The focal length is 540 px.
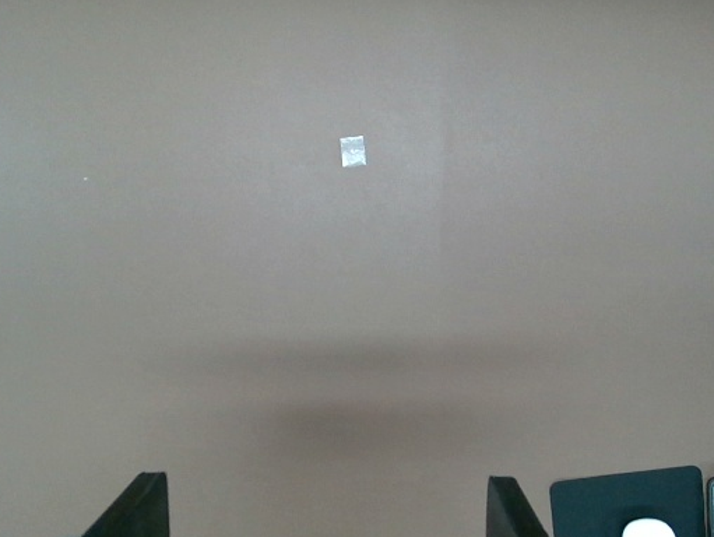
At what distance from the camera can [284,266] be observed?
564 mm

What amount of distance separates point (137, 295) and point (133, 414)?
130 mm

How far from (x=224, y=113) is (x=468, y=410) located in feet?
1.305

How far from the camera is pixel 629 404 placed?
560mm

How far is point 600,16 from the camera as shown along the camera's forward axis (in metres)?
0.534

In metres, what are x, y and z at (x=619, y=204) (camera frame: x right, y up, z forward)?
(0.267, 0.064, 0.547)

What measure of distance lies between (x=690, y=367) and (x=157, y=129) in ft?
1.987

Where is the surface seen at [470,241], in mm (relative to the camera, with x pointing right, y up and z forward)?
(116, 28, 555)

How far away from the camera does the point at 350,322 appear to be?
56.5cm

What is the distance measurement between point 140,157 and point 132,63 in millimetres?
94

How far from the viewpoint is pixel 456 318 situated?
1.840 ft

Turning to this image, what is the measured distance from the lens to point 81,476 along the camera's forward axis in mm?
587

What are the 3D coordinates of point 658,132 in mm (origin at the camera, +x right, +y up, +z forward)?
(303, 137, 540)

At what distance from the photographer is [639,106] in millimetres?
539

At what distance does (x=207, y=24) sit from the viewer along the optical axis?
0.549 m

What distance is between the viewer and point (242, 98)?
553 millimetres

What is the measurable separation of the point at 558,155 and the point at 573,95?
6.1 cm

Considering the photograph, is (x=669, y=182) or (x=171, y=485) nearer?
(x=669, y=182)

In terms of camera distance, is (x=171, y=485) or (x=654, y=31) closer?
(x=654, y=31)

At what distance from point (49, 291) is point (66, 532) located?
26.8cm
